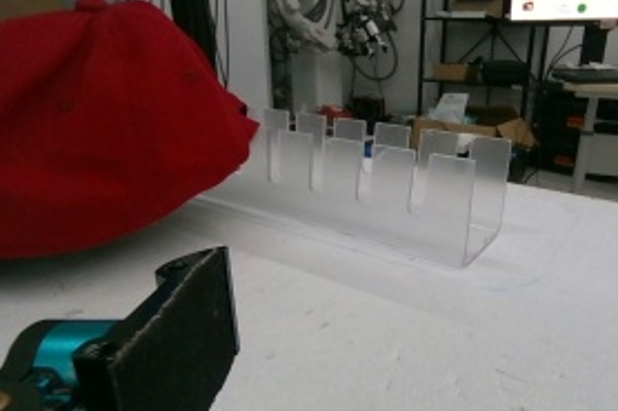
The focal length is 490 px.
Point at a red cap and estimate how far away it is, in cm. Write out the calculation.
Position in the image: (83, 125)
Edges: (30, 16), (95, 242)
Size in the image = √((95 - 30)² + (242 - 16)²) = 235 px
Physical size ≈ 13.0 cm
Distance from the camera = focal length · physical size / size in the image = 490 · 13.0 / 235 = 27.1 cm
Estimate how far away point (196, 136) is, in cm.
27.9
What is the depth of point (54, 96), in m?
0.246
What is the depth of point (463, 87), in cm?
317.4
